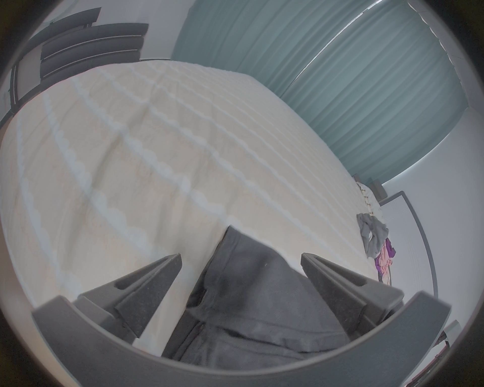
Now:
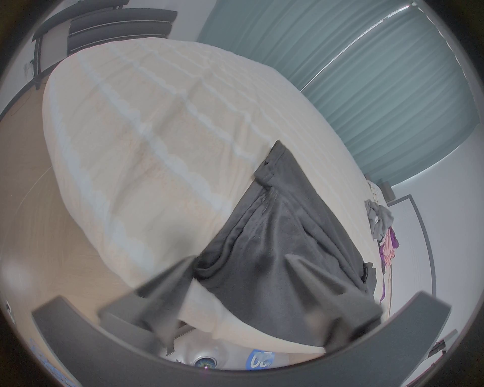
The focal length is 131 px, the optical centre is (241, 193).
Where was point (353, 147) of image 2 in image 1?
[340, 149]
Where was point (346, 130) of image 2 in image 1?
[332, 131]
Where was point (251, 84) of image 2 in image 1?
[210, 107]
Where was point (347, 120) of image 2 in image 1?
[332, 121]
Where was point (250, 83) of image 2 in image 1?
[208, 106]
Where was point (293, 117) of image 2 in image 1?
[268, 142]
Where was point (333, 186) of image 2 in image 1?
[320, 228]
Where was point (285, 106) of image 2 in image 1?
[258, 126]
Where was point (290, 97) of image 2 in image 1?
[266, 109]
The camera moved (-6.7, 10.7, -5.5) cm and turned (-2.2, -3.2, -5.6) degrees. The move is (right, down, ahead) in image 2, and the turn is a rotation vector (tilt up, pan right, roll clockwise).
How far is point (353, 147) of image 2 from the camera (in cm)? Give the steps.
In image 1: (340, 149)
Lens distortion: too large to triangulate
Estimated depth ~ 125.6 cm
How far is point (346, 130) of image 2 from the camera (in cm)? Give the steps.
In image 1: (332, 131)
Lens distortion: too large to triangulate
Estimated depth ~ 118.6 cm
